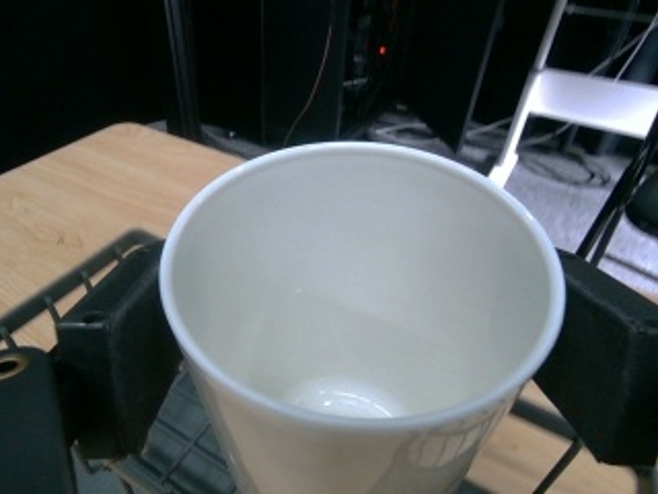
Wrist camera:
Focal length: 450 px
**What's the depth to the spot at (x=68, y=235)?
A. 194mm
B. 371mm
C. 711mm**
B.

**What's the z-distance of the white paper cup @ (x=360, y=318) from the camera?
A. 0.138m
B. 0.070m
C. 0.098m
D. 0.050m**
A.

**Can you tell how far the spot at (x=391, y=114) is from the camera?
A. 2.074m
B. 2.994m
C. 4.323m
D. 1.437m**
A.

